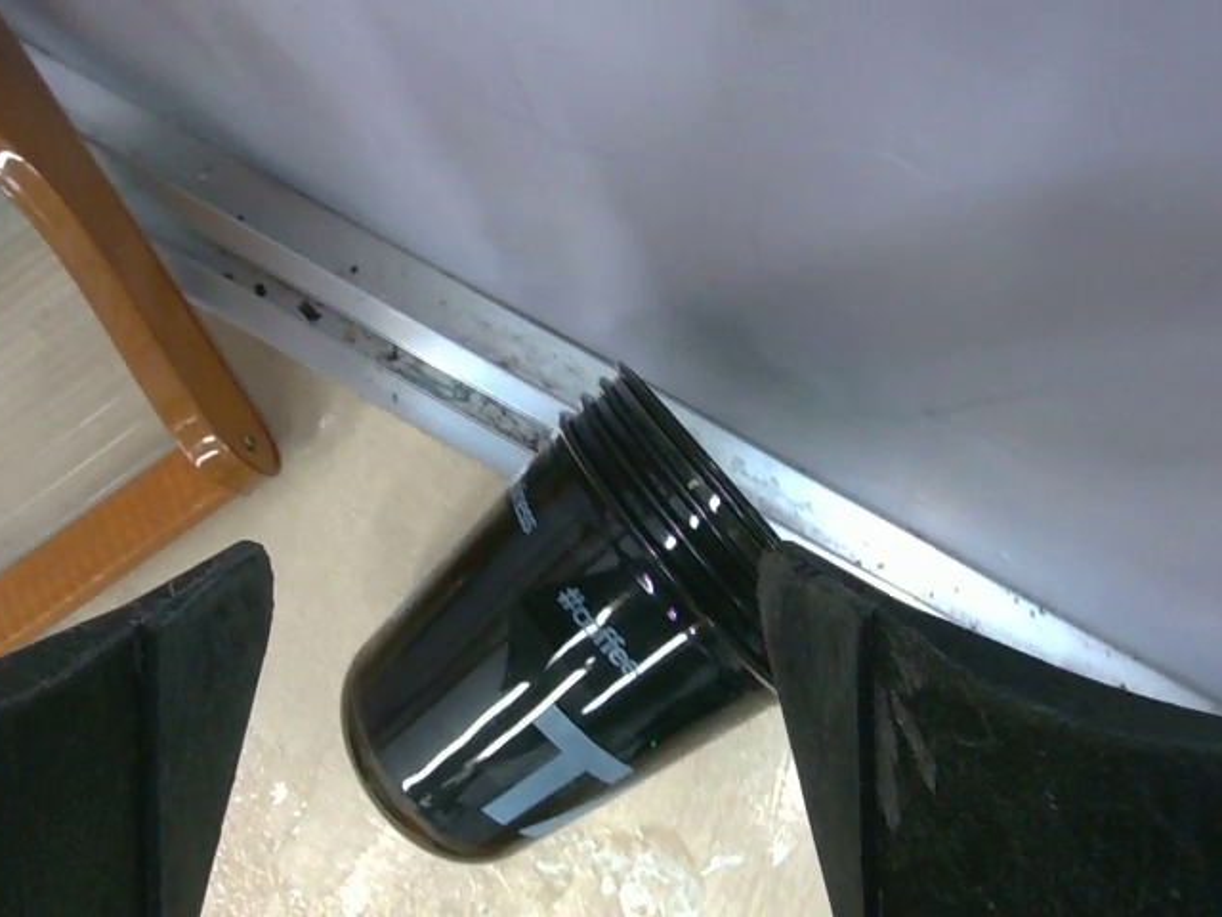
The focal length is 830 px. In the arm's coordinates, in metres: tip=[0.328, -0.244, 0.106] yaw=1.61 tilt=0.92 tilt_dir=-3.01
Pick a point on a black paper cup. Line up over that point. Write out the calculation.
Black paper cup: pixel (566, 660)
Going straight down, the gripper lands at: (530, 545)
Gap right in the image ~ 0.008 m
Gap up in the image ~ -0.023 m
Image right, in the arm's axes = (cos(yaw), sin(yaw)) = (cos(1.61), sin(1.61)) = (-0.039, 0.999)
Image up, in the arm's axes = (-sin(yaw), cos(yaw)) = (-0.999, -0.039)
Move = gap right * image right + gap up * image up = 0.008 * (-0.039, 0.999) + (-0.023) * (-0.999, -0.039) = (0.023, 0.009) m
New position = tip + move = (0.328, -0.244) + (0.023, 0.009) = (0.351, -0.235) m
Distance to move = sqrt(0.023**2 + 0.009**2) = 0.025 m
Lined up before the move (within 0.02 m)? 0.025 >= 0.02, so no
